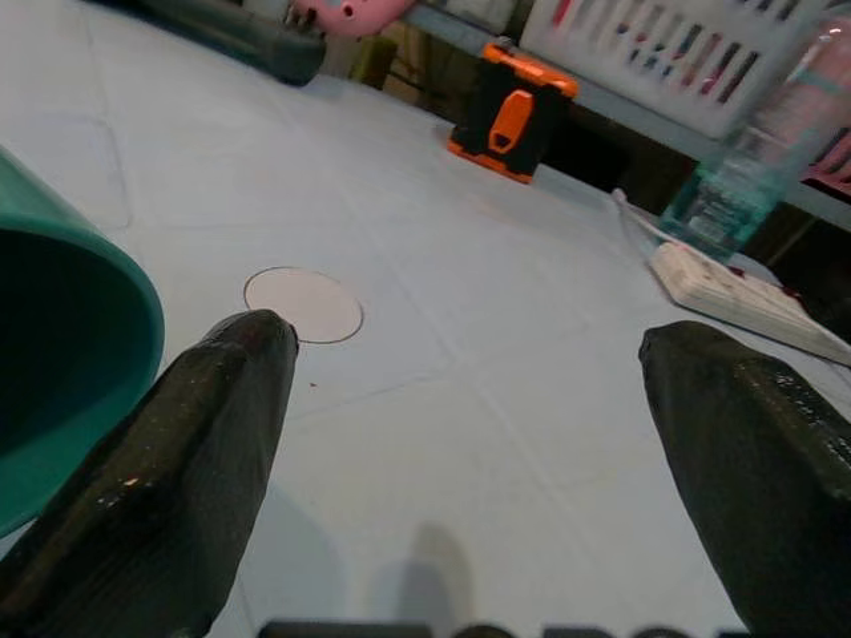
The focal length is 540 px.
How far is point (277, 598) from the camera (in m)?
0.12
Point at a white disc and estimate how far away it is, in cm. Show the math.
Pixel: (311, 299)
Endpoints: (258, 272), (354, 333)
Span in pixels = sqrt((354 - 258)^2 + (333 - 272)^2) = 114 px
Real span ≈ 4.9 cm
Distance = focal length * real span / span in pixels = 540 * 4.9 / 114 = 23.2 cm
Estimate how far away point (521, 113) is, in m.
0.44
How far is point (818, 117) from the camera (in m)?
0.41
